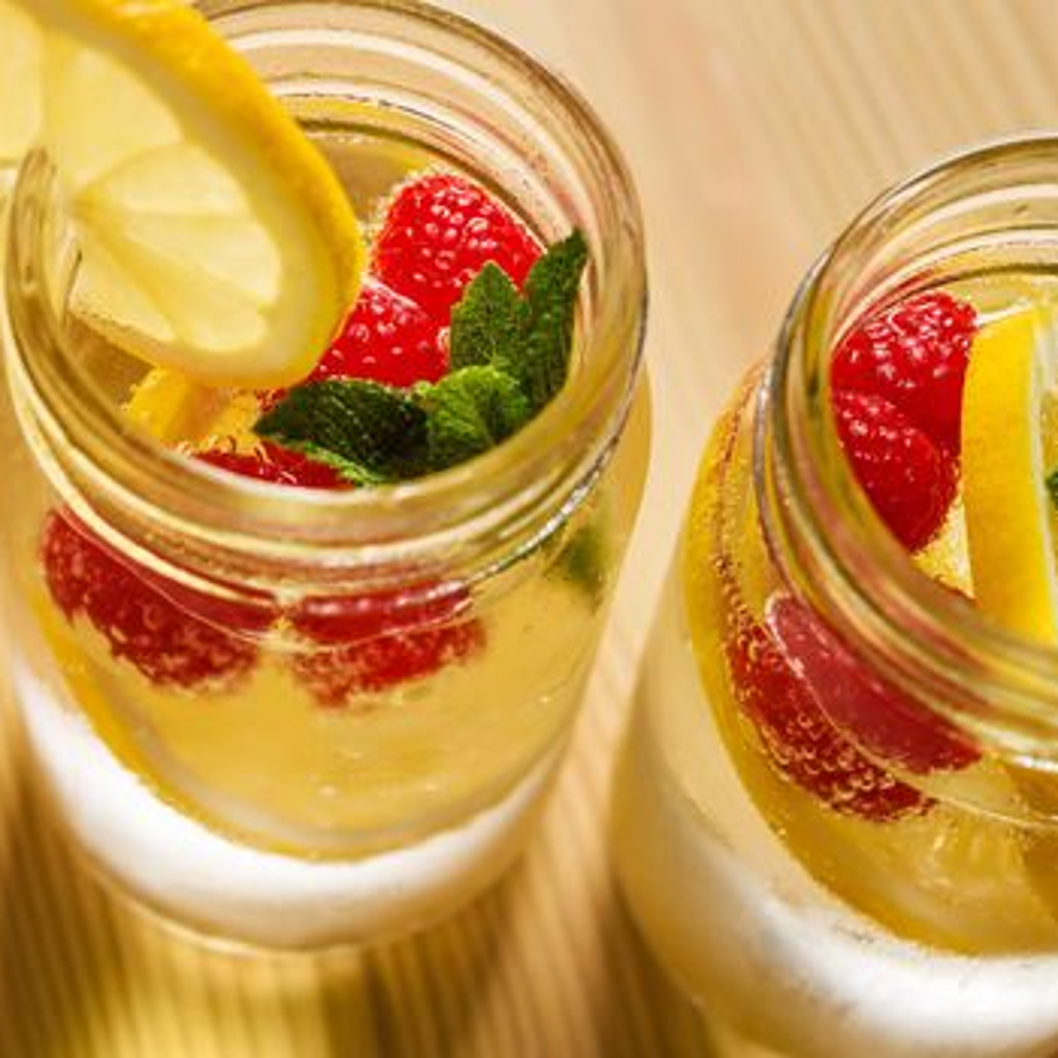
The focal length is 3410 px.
The range from the camera to the red raspberry seen at column 149, row 612 is 350 millimetres.
The real-world distance between the green mint sprig seen at column 464, row 397 and the red raspberry seen at column 149, row 612 is approximately 40 millimetres.
The spot at pixel column 784, row 657 appears at a camera distance of 351 millimetres.
The nearer to the camera, of the spot at pixel column 693, row 131 and the green mint sprig seen at column 464, row 397, is the green mint sprig seen at column 464, row 397.
Checking the spot at pixel column 875, row 899 against the spot at pixel column 781, row 207, the farther from the camera turns out to be the spot at pixel column 781, row 207.
